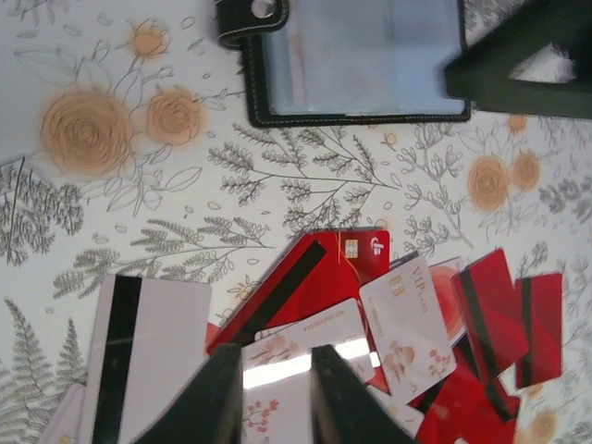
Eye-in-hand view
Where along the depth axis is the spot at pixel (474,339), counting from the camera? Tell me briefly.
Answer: About 0.289 m.
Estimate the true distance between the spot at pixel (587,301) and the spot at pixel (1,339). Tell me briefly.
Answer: Estimated: 0.413 m.
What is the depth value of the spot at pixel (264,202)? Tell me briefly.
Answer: Roughly 0.220 m.
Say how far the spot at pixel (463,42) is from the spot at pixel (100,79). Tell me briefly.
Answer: Around 0.226 m.
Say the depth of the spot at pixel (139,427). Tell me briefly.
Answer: That's 0.193 m.
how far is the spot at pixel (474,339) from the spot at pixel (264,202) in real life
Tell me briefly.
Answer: Somewhere around 0.184 m.
